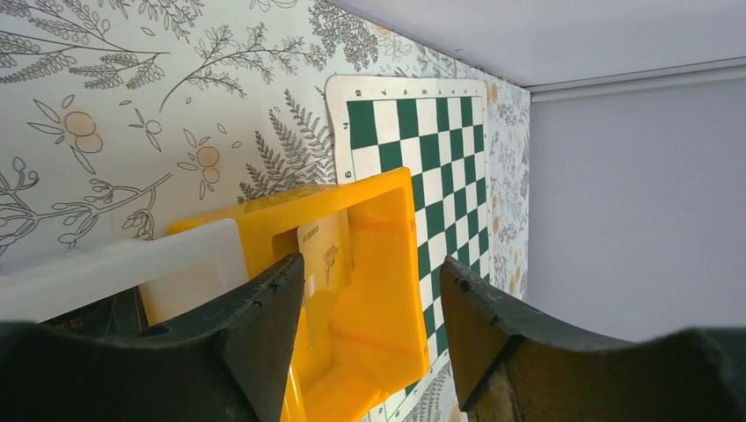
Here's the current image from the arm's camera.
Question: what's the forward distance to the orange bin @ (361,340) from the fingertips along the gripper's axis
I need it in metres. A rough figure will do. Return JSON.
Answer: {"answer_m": 0.02}

